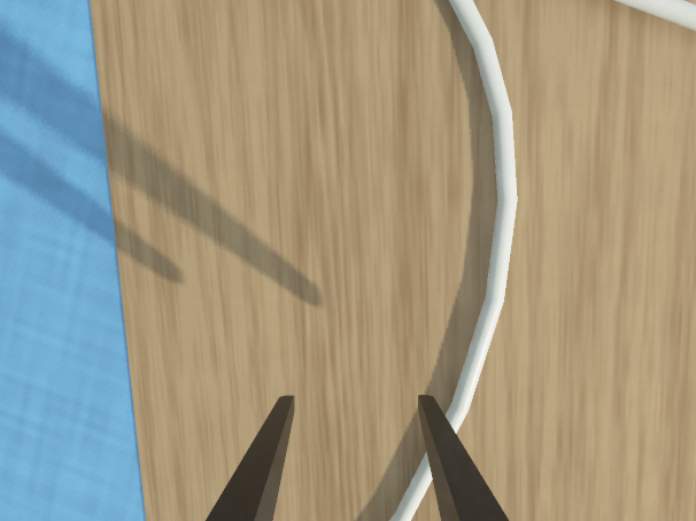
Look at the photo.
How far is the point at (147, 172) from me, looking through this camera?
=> Approximately 0.152 m
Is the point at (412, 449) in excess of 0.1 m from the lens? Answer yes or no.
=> Yes
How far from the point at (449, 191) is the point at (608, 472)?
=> Approximately 0.091 m
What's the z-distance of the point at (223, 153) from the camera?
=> Approximately 0.147 m
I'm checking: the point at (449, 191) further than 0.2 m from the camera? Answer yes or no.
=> No
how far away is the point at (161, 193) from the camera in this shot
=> Approximately 0.152 m
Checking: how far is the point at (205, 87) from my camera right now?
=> Approximately 0.145 m
